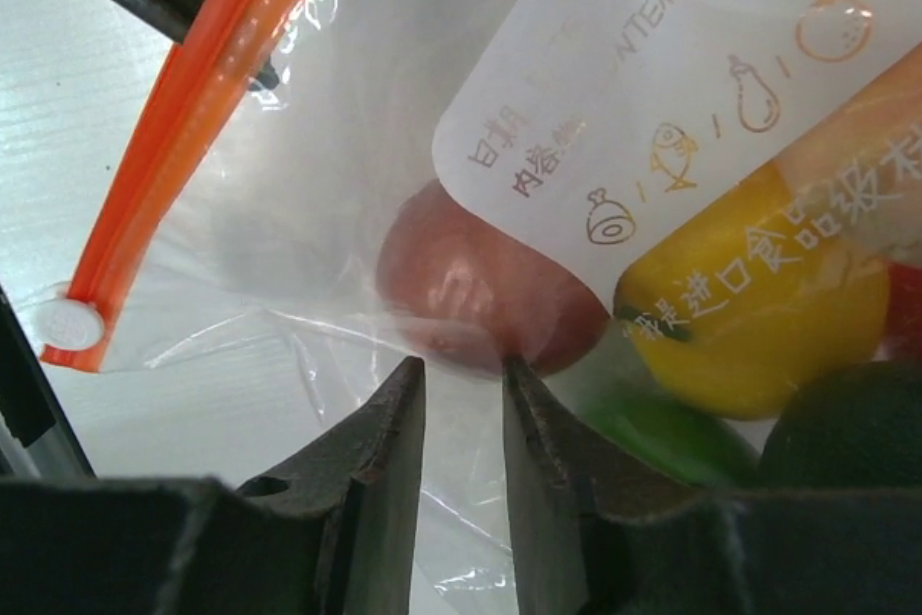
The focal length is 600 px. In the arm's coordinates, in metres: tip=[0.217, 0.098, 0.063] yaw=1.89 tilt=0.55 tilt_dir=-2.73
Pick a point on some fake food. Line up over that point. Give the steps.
Fake food: at (754, 316)
Where the gripper would land: (462, 357)
Offset right in the image ≈ 0.063 m
Offset up in the image ≈ 0.021 m
Image right, in the arm's axes = (cos(yaw), sin(yaw)) = (cos(1.89), sin(1.89)) = (-0.314, 0.949)
Image up, in the arm's axes = (-sin(yaw), cos(yaw)) = (-0.949, -0.314)
Move = offset right · image right + offset up · image up = 0.063 · (-0.314, 0.949) + 0.021 · (-0.949, -0.314) = (-0.040, 0.053) m
New position = tip + move = (0.217, 0.098) + (-0.040, 0.053) = (0.177, 0.151) m
Distance to move = √((-0.040)² + 0.053²) = 0.066 m
Lined up before moving (within 0.02 m)? 0.066 ≥ 0.02, so no
